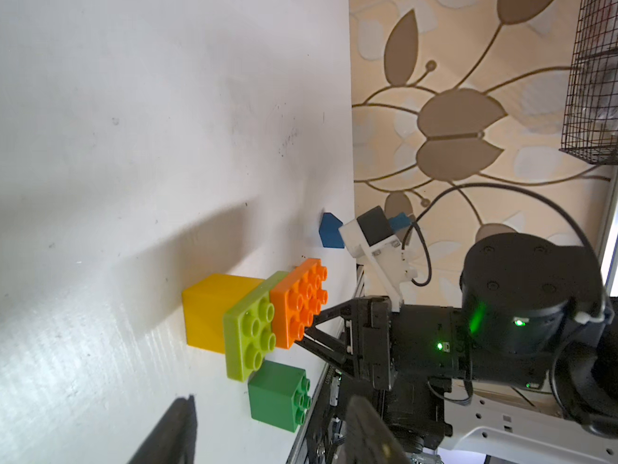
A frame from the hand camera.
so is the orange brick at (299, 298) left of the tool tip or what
nope
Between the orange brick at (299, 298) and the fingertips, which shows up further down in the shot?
the fingertips
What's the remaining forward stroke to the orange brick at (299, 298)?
0.079 m
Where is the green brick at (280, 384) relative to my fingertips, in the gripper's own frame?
right by 0.007 m; down by 0.122 m; forward by 0.110 m
